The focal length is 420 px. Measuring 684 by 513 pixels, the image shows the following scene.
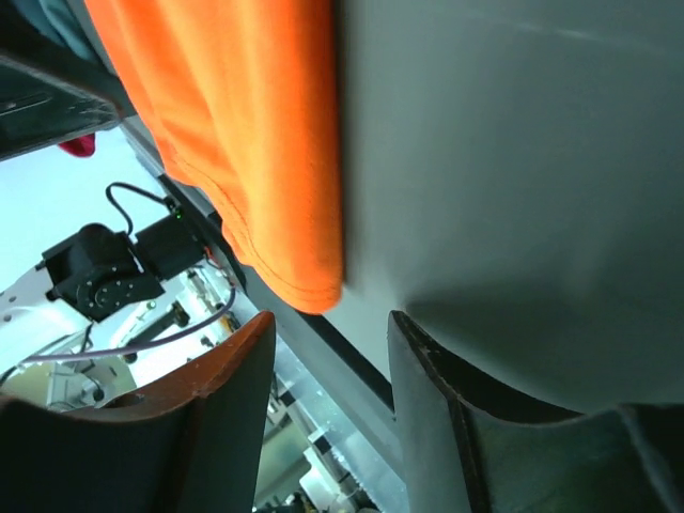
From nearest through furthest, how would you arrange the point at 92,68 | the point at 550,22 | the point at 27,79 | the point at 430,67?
the point at 550,22 → the point at 430,67 → the point at 27,79 → the point at 92,68

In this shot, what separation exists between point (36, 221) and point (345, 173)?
0.727 meters

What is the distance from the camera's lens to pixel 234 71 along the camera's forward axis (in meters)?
0.126

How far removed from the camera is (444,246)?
0.102 metres

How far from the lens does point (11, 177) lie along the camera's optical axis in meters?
0.609

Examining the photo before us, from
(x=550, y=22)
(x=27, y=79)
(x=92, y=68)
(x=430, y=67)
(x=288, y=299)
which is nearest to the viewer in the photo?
(x=550, y=22)

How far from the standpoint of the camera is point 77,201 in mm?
682

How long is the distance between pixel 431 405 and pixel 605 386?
36 millimetres

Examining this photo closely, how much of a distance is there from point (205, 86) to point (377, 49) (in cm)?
8.6

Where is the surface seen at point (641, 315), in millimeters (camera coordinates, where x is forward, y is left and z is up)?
(66, -48, -9)

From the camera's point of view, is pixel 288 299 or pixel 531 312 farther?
pixel 288 299

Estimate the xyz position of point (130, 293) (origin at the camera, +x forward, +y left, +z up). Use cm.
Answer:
(43.0, 21.8, -3.4)

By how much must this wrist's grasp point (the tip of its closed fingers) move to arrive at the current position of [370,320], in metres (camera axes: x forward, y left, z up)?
(0.035, -0.016, -0.006)

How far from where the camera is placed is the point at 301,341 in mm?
354

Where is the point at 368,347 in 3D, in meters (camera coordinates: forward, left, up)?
(0.211, -0.013, -0.044)

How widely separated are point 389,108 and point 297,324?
25.7cm

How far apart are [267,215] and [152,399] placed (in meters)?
0.085

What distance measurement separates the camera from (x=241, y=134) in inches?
5.76

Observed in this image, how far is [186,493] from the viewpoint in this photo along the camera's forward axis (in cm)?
6.3

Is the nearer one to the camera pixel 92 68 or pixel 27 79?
pixel 27 79

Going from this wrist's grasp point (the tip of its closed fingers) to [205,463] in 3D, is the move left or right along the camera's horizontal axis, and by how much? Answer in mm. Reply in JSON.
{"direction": "left", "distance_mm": 18}

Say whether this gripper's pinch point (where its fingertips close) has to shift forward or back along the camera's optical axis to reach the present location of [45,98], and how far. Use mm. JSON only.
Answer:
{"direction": "forward", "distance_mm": 75}

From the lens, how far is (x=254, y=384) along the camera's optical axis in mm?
105

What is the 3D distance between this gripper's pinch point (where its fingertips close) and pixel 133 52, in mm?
130

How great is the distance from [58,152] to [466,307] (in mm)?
717

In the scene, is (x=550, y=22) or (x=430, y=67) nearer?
(x=550, y=22)

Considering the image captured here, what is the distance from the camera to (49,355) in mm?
425
